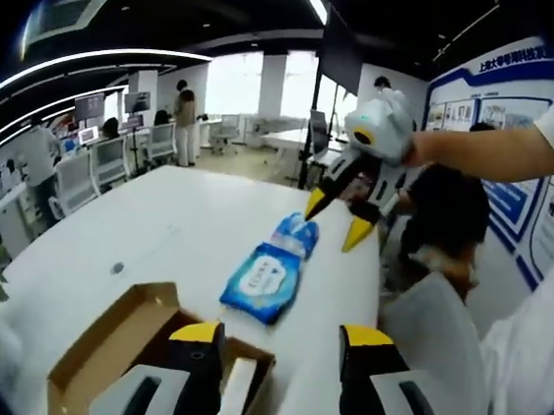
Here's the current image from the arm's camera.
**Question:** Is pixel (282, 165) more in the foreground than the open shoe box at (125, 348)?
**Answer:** No

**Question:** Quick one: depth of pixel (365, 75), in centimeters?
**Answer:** Approximately 353.1 centimeters

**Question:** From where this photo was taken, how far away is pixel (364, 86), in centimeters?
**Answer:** Approximately 362.3 centimeters

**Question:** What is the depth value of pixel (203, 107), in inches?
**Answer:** Approximately 191.7 inches

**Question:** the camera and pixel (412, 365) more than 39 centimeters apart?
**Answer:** No

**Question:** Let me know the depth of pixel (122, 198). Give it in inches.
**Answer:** Approximately 29.2 inches

